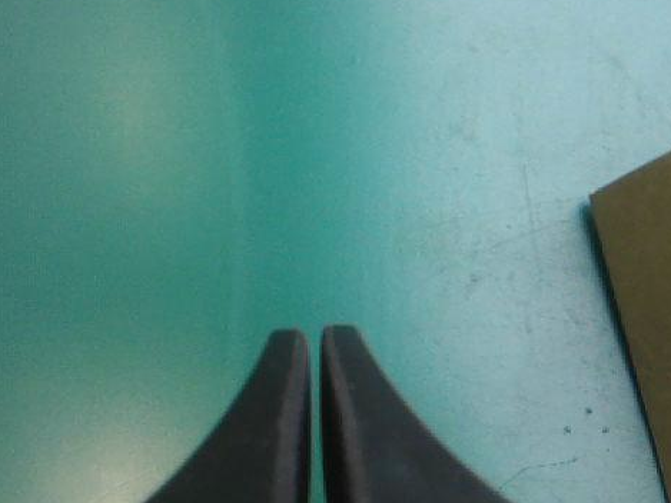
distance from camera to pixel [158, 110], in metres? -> Approx. 0.400 m.
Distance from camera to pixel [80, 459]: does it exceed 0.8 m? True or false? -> False.
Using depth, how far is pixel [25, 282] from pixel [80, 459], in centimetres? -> Approx. 9.8 cm.
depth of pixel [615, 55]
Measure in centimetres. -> Approx. 38.2 cm.
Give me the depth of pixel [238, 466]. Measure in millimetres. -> Approx. 79 mm.
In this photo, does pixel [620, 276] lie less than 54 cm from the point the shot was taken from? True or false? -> True.
